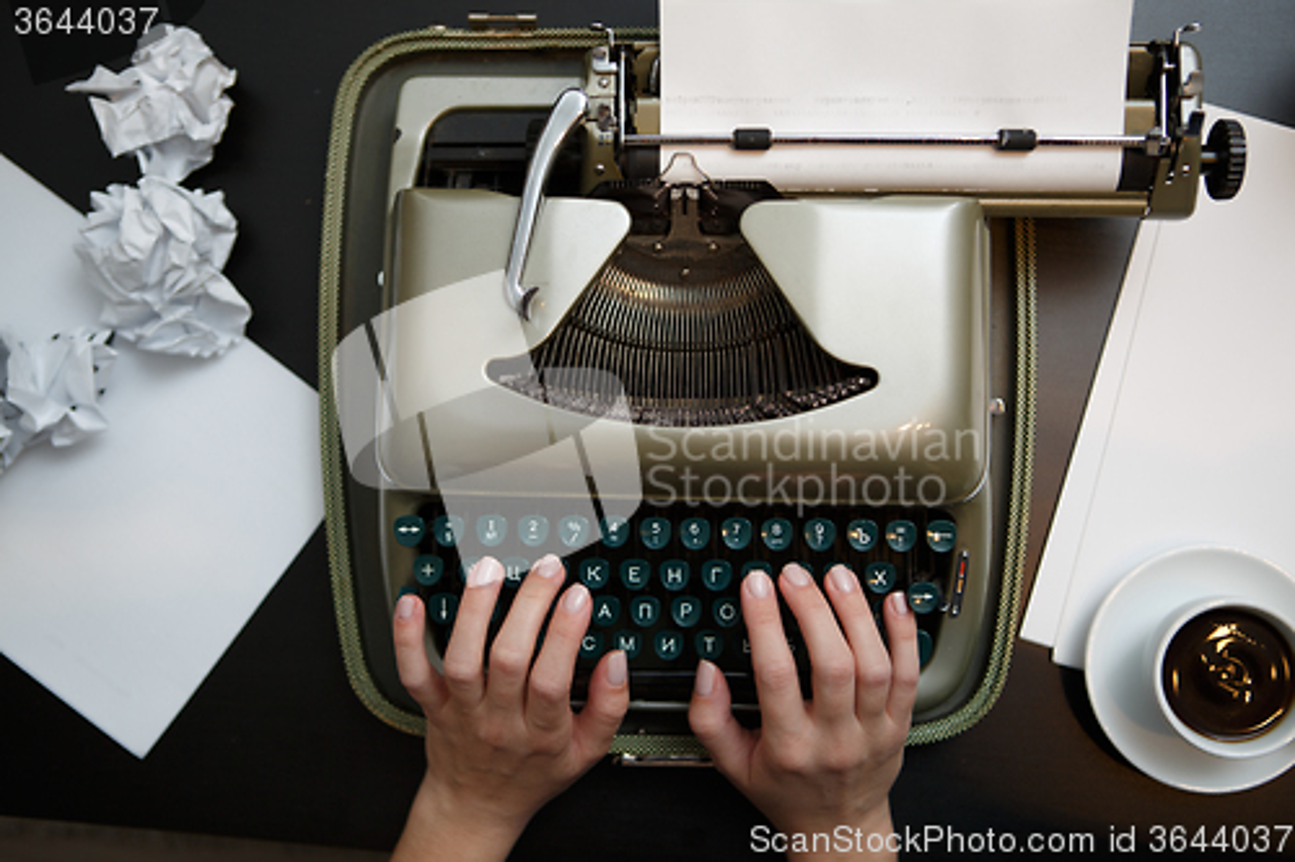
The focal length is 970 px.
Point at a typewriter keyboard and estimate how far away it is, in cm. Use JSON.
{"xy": [687, 575], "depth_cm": 43.0}
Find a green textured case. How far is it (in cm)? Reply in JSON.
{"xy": [366, 304], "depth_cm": 49.2}
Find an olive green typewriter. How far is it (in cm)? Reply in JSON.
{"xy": [679, 361], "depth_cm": 42.0}
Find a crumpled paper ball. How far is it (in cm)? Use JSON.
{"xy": [164, 267], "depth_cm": 48.9}
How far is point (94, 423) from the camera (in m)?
0.508
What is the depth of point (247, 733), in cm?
50.7
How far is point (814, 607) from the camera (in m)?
0.409
